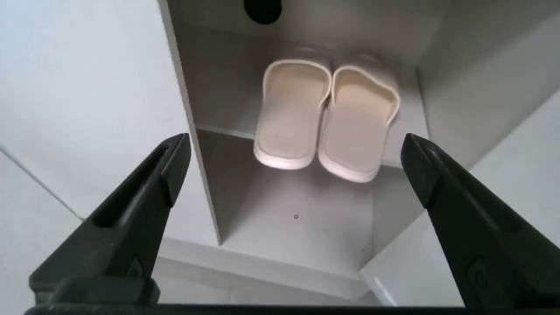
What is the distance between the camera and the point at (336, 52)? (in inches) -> About 18.4 inches from the camera.
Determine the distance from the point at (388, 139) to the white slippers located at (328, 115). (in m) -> Looks like 0.081 metres.
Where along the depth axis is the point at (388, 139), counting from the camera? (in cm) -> The depth is 35.7 centimetres.
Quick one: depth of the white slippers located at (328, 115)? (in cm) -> It's 35.7 centimetres away.
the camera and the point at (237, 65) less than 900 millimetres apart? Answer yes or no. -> yes
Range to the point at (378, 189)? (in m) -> That's 0.547 metres.
